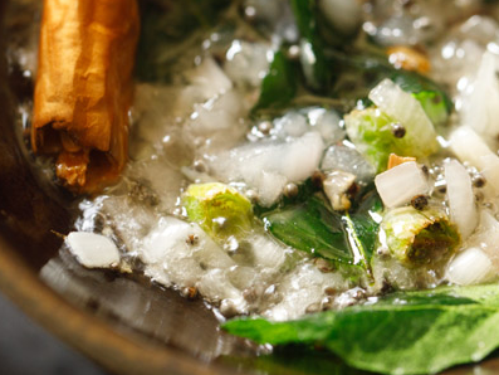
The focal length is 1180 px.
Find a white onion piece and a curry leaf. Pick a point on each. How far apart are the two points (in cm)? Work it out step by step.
White onion piece: at (272, 164), depth ≈ 16.2 cm
Curry leaf: at (427, 324), depth ≈ 14.2 cm
Gap across the image ≈ 2.6 cm
Depth gap = 16.2 - 14.2 = 2.0 cm
Straight-line distance = sqrt(gap across the image^2 + depth gap^2) = sqrt(2.6^2 + 2.0^2) = 3.3 cm
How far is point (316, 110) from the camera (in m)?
0.17
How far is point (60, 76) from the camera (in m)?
0.16
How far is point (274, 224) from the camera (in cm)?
15.8
